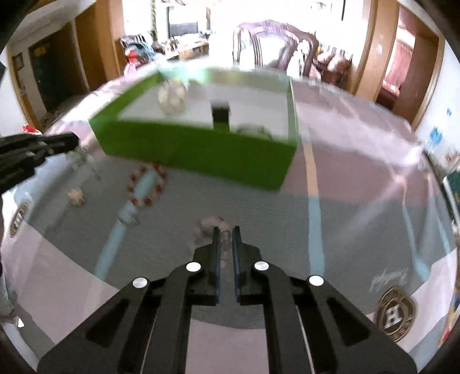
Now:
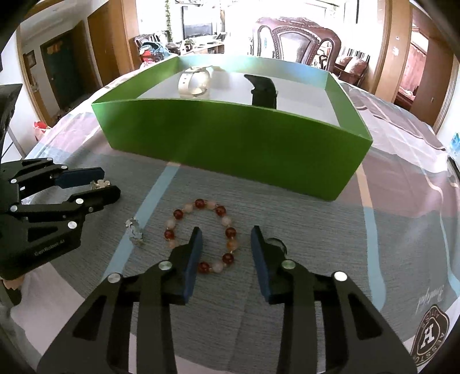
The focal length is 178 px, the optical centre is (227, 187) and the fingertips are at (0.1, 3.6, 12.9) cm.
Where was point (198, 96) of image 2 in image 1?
[175, 107]
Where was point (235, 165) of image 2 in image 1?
[200, 167]
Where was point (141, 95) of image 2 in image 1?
[127, 109]
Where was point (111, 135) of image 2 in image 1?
[104, 144]
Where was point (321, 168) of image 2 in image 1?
[262, 167]
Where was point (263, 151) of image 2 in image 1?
[219, 158]
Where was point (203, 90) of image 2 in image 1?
[180, 101]
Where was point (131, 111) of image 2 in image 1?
[120, 129]
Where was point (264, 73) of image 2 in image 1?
[233, 84]
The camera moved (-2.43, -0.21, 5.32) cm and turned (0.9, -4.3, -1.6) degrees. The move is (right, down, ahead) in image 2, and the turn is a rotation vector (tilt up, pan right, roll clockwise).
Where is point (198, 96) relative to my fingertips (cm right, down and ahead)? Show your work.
Same point in image 1: (175, 107)
Lens distortion: significant, but it mostly cancels in the depth
With the camera's turn undone = (175, 107) rotated by (-0.9, 4.3, 1.6) degrees = (192, 111)
Disparity in y = 111 − 96 = 15 px
Pixels from centre = 111 − 187 = -76 px
Depth = (focal length × move down − pixels from centre × move ahead) ÷ disparity = (178 × (-0.21) − (-76) × 5.32) ÷ 15 = (-37.38 − (-404.32)) ÷ 15 = 366.94 ÷ 15 = 24.5 cm
Right of the camera ≈ -4.5 cm
Down from the camera ≈ -14.0 cm
Offset = (right, down, depth) − fingertips = (-4.5, -14.0, 24.5) − (0.1, 3.6, 12.9) = (-4.6, -17.6, 11.6) cm
Between the fingers? no
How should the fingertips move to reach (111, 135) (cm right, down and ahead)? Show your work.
Same point in image 1: (104, 144)
Lens distortion: too large to triangulate
Estimated depth ≈ 17.6 cm
Right of the camera ≈ -14.1 cm
Down from the camera ≈ -6.4 cm
Offset = (right, down, depth) − fingertips = (-14.1, -6.4, 17.6) − (0.1, 3.6, 12.9) = (-14.2, -10.0, 4.7) cm
Between the fingers? no
